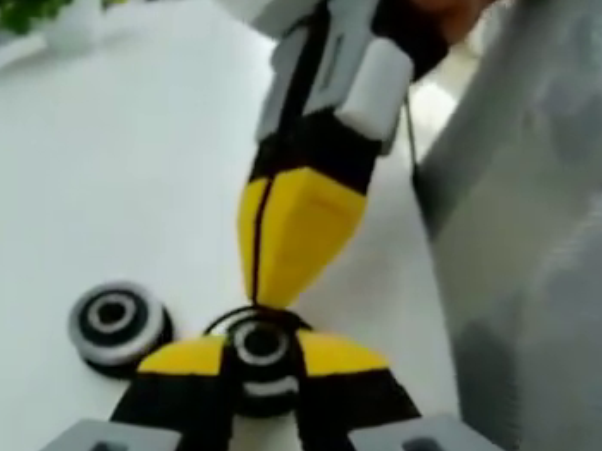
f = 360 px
Q: distance camera the white pot at (76,26)
A: approximately 21.6 inches
Q: distance camera the spot at (153,2)
A: approximately 51.5 inches
Q: distance camera the small metal wheel at (262,348)
A: approximately 5.0 inches
Q: distance camera the spot at (456,398)
A: approximately 5.2 inches
Q: distance camera the spot at (442,358)
A: approximately 5.8 inches
Q: distance camera the spot at (98,365)
A: approximately 4.8 inches
